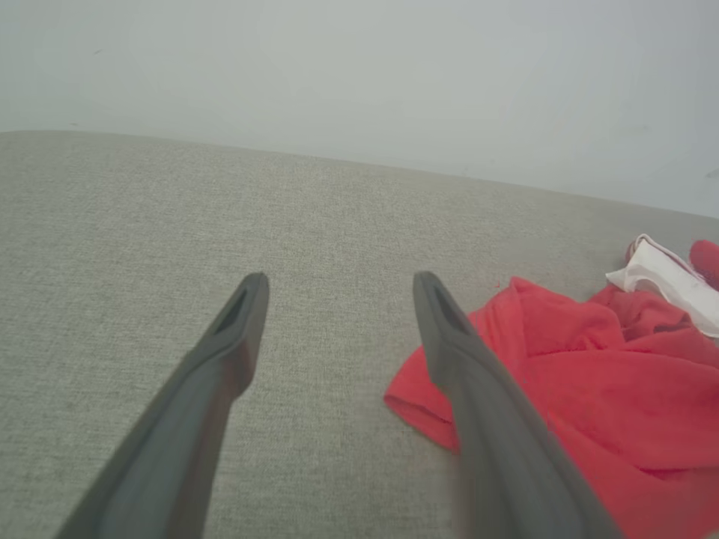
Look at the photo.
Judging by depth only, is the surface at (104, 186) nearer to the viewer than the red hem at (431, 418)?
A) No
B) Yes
A

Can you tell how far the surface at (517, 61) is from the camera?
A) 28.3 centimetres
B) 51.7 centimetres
B

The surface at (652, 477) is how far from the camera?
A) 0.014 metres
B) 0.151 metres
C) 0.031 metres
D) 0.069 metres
B

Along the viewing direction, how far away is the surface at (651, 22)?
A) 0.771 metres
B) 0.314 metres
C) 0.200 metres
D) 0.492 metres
D

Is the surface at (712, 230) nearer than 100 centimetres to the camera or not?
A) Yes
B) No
A

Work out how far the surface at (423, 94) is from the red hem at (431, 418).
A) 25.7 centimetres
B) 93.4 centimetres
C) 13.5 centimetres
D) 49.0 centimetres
D

